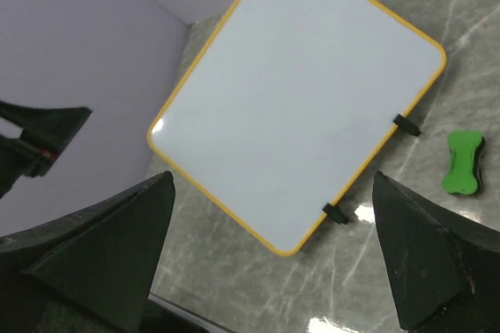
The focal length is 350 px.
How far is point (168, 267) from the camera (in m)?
0.691
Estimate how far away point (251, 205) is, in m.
0.484
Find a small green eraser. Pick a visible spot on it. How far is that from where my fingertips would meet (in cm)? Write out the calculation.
Where the fingertips would meet: at (271, 182), depth: about 14.9 cm
Small green eraser: at (462, 181), depth: about 37.4 cm
Forward = object depth - fingertip depth = 37.4 - 14.9 = 22.5 cm
Right of the fingertips: about 19.9 cm
Down from the fingertips: about 2.7 cm
Distance = sqrt(forward^2 + right^2 + down^2) = sqrt(22.5^2 + 19.9^2 + 2.7^2) = 30.2 cm
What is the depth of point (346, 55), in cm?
44.5
